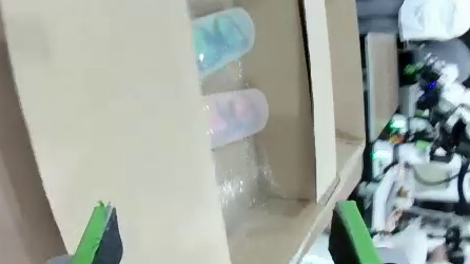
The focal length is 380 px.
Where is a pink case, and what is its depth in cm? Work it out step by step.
Location: (236, 117)
Endpoints: (234, 90), (241, 140)
Size in the image = sqrt((241 - 234)^2 + (140 - 90)^2) = 50 px
Real size ≈ 6.5 cm
Distance = focal length * real size / size in the image = 380 * 6.5 / 50 = 49.4 cm
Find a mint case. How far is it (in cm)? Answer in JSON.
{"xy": [223, 38], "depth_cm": 43.4}
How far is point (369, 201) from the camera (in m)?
2.292
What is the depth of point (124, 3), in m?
0.245
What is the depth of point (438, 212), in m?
4.376
